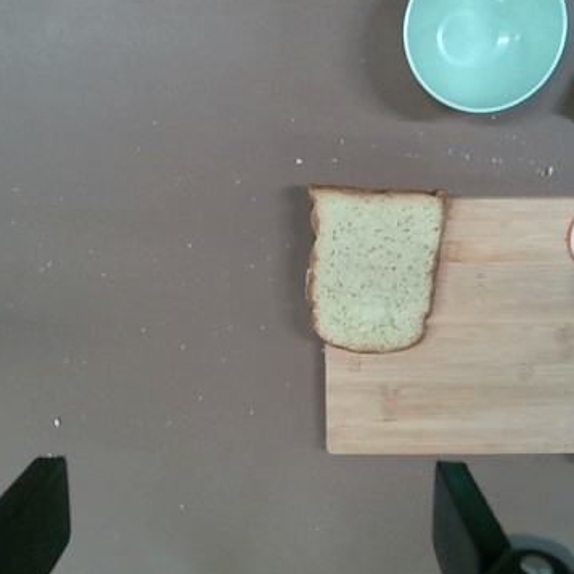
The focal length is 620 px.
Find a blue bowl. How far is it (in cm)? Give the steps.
Location: (484, 15)
Endpoints: (404, 27), (566, 27)
Size in pixels = 566 - 404 = 162 px
True size ≈ 11.8 cm
Depth = focal length × true size / size in pixels = 620 × 11.8 / 162 = 45.2 cm
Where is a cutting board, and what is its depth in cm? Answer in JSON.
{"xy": [496, 383], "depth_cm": 56.0}
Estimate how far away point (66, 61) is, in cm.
52.3
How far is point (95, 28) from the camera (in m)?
0.517
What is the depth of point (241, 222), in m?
0.550
